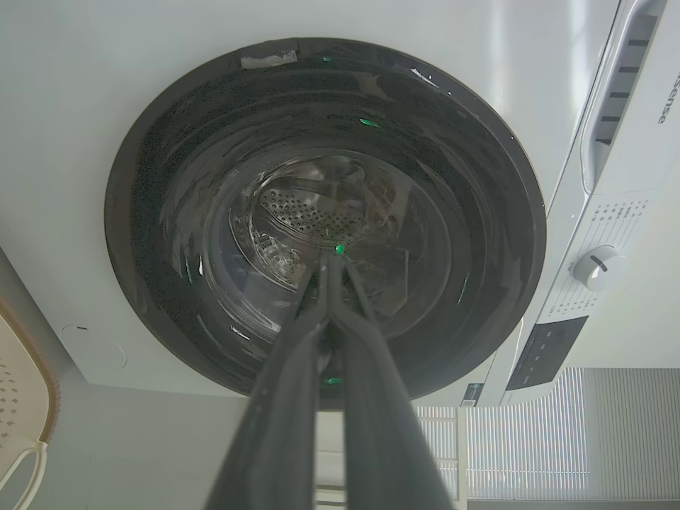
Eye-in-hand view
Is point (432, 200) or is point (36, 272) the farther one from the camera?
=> Point (36, 272)
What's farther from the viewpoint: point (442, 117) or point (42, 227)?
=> Point (42, 227)
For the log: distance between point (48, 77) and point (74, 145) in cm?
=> Approx. 7 cm
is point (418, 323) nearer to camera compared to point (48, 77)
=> No
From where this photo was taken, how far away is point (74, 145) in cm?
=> Approx. 38 cm
